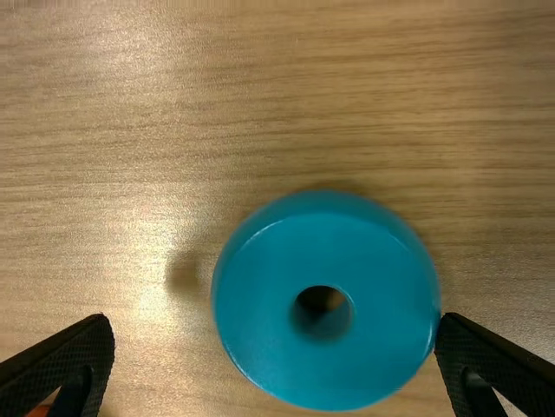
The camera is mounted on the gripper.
From this vantage point, how far off is the spot at [412, 254]?
About 8.0 centimeters from the camera.
Is the separation between the spot at [482, 353] and the camera under 3 centimeters? Return a boolean.
false
How far back from the lens is the spot at [53, 194]?
That's 11.1 centimeters.
Determine the distance from the spot at [311, 307] to the spot at [482, 353].
Roughly 4.6 centimeters in a straight line.
Let me know the depth of the spot at [311, 307].
About 10.3 centimeters from the camera.
From where this photo was taken, how far away is the spot at [388, 31]?
8.8 centimeters.
Any idea how far the spot at [412, 254] is from the spot at [388, 31]?
That's roughly 5.8 centimeters.
